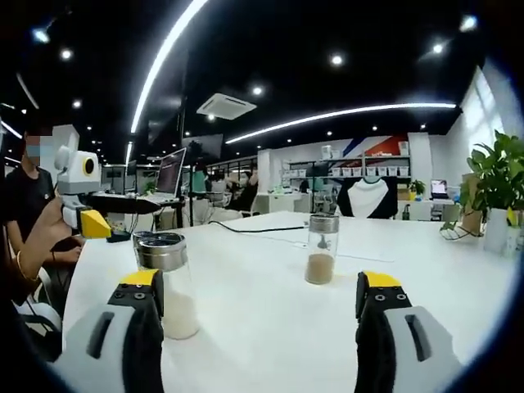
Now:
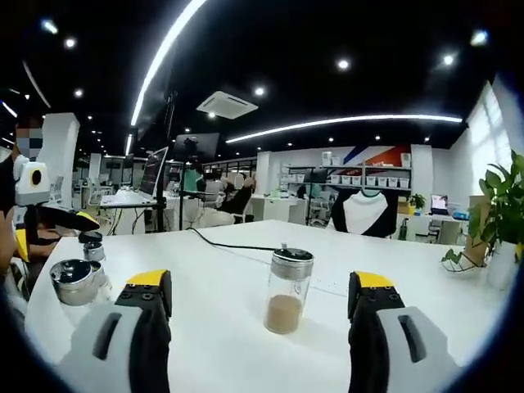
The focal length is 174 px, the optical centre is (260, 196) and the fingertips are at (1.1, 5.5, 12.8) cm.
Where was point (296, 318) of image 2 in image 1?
[331, 272]
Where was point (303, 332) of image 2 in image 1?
[337, 283]
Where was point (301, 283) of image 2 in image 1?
[331, 242]
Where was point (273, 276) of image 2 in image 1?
[311, 233]
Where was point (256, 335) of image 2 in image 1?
[299, 286]
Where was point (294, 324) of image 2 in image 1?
[329, 276]
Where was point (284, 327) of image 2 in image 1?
[322, 277]
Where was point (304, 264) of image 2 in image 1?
[335, 221]
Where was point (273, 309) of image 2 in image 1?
[312, 263]
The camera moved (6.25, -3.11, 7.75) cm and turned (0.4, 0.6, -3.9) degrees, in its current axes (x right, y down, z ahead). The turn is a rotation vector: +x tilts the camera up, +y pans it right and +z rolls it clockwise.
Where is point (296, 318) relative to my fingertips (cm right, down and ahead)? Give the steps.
Same point in image 1: (331, 272)
Lens distortion: too large to triangulate
Depth by eye ≈ 19.3 cm
Right of the camera ≈ 5.1 cm
Down from the camera ≈ 17.0 cm
Offset = (right, down, depth) − fingertips = (5.1, 17.0, 19.3) − (1.1, 5.5, 12.8) = (4.0, 11.5, 6.5) cm
Would the fingertips close on that exact spot? no
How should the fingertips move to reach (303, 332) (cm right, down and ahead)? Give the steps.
Same point in image 1: (337, 283)
Lens distortion: too large to triangulate
Depth by eye ≈ 19.1 cm
Right of the camera ≈ 6.4 cm
Down from the camera ≈ 19.9 cm
Offset = (right, down, depth) − fingertips = (6.4, 19.9, 19.1) − (1.1, 5.5, 12.8) = (5.3, 14.4, 6.3) cm
Would the fingertips close on that exact spot? no
